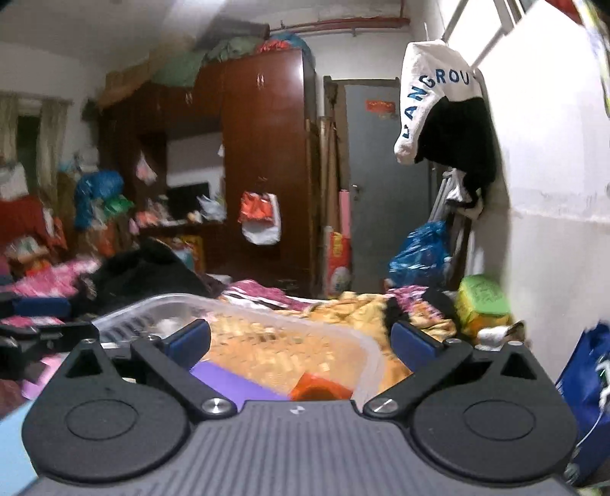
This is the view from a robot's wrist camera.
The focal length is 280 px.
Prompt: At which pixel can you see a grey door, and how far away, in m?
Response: (385, 183), 2.5 m

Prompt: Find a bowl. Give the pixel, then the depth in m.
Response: This image doesn't seem to have a bowl in it.

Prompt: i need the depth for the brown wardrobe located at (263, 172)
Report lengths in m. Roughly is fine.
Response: approximately 2.4 m

